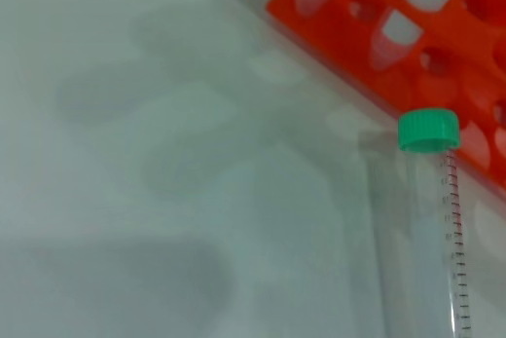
Determine whether the green cap at pixel <429, 130> is narrower than 0.04 metres.
yes
